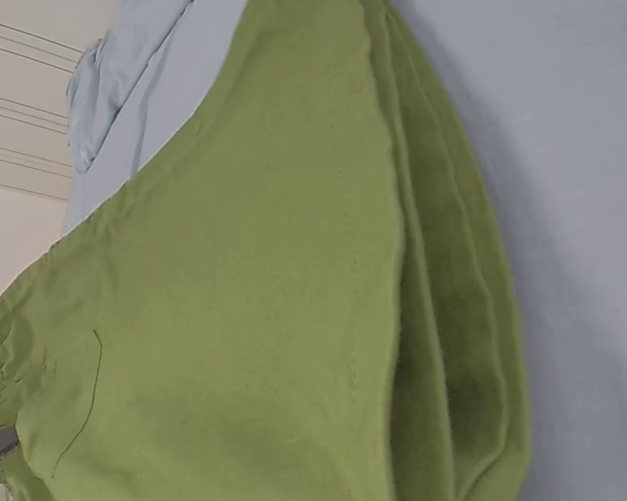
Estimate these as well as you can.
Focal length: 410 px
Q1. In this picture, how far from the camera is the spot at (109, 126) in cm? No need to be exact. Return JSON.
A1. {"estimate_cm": 75}

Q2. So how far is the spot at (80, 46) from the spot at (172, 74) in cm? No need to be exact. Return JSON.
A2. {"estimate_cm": 116}

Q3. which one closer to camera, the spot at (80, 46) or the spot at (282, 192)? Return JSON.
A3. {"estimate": "spot at (282, 192)"}

